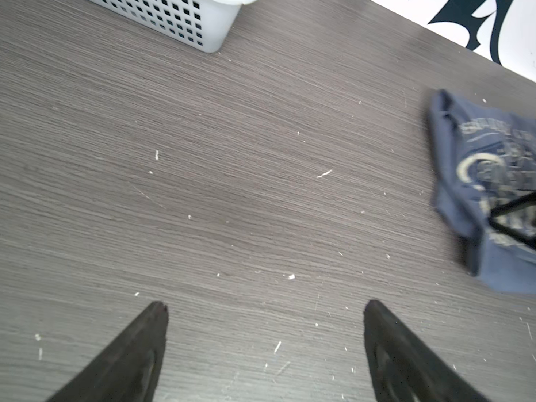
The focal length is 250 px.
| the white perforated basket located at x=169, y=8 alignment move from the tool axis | left: 8.9 centimeters / up: 12.0 centimeters |
